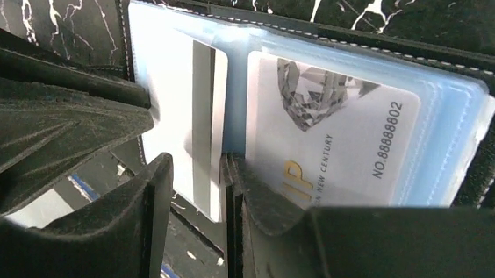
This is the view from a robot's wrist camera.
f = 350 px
- So that the arms' paths don't cross, which object should the left-hand arm in the image handle, the VIP card near (328,138) or the striped card near (201,116)?
- the striped card
- Which object has less sideways clearance from the picture's left border, the VIP card near (328,138) or the striped card near (201,116)?
- the striped card
